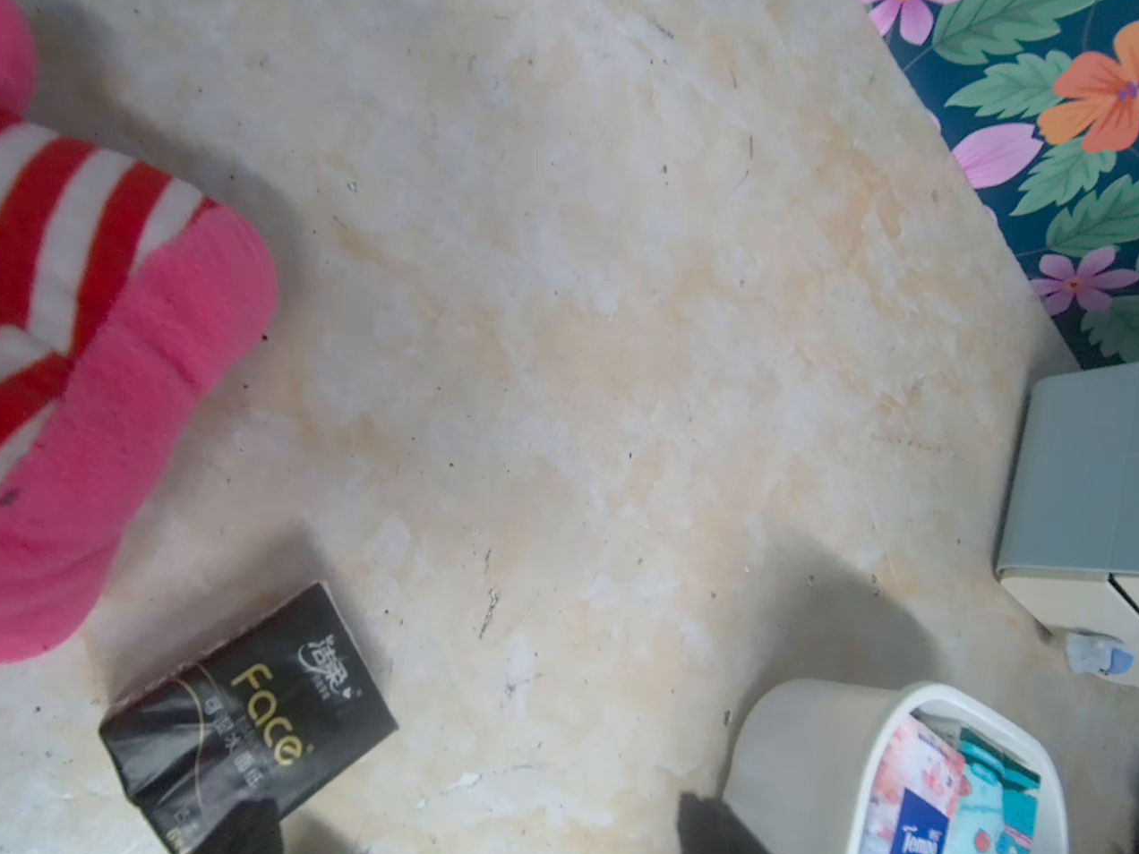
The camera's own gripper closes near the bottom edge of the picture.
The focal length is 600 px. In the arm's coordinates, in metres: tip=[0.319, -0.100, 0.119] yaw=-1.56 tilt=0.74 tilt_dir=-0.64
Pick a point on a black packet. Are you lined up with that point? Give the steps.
Black packet: at (258, 722)
Where the gripper would land if lowered vertically: (349, 708)
Gap right in the image ≈ -0.024 m
Gap up in the image ≈ -0.001 m
Image right, in the arm's axes = (cos(yaw), sin(yaw)) = (cos(-1.56), sin(-1.56)) = (0.011, -1.000)
Image up, in the arm's axes = (-sin(yaw), cos(yaw)) = (1.000, 0.011)
Move = gap right · image right + gap up · image up = -0.024 · (0.011, -1.000) + (-0.001) · (1.000, 0.011) = (-0.001, 0.024) m
Goal = tip + move = (0.319, -0.100) + (-0.001, 0.024) = (0.318, -0.076) m
Length of the move = √((-0.001)² + 0.024²) = 0.024 m
Lined up (within 0.02 m)? 0.024 ≥ 0.02, so no
